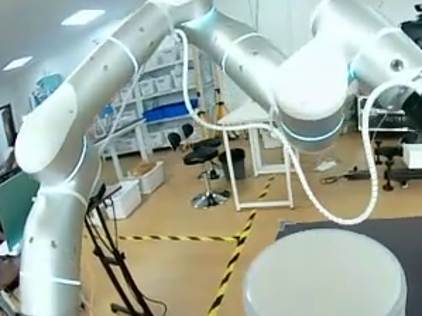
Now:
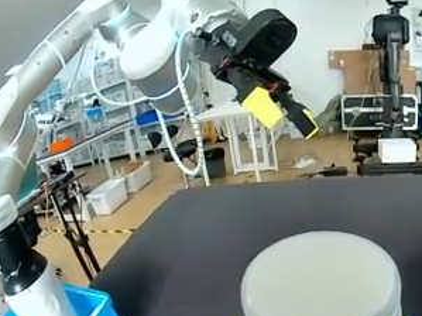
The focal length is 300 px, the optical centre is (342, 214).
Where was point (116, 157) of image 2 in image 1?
[123, 154]
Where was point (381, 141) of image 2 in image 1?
[407, 147]
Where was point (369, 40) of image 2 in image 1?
hidden
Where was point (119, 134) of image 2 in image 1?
[130, 132]
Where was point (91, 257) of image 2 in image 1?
[125, 275]
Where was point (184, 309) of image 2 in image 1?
out of view
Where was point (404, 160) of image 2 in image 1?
out of view
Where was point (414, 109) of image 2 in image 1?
out of view
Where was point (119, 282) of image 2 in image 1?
out of view
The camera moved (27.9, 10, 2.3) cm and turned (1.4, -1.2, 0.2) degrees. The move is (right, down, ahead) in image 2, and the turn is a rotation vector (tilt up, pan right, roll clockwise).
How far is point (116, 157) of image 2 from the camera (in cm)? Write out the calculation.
Match in image 1: (123, 154)
Lens distortion: too large to triangulate
Depth ~ 378.0 cm
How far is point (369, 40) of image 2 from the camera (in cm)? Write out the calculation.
Match in image 1: hidden, so can't triangulate
Depth ~ 375.5 cm
